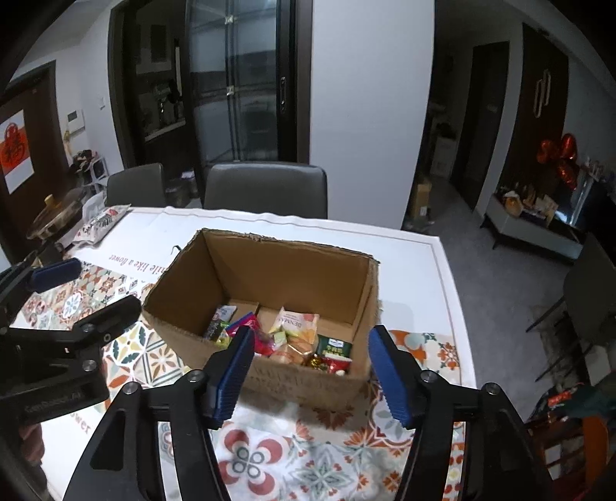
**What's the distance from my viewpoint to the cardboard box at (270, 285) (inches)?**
13.3 inches

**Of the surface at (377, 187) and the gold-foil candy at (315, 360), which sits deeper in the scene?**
the surface at (377, 187)

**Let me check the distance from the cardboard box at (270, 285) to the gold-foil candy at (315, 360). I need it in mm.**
125 millimetres

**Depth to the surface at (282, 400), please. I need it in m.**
0.269 metres

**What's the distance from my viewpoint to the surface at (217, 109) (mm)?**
1157 millimetres

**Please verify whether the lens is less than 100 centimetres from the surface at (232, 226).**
yes

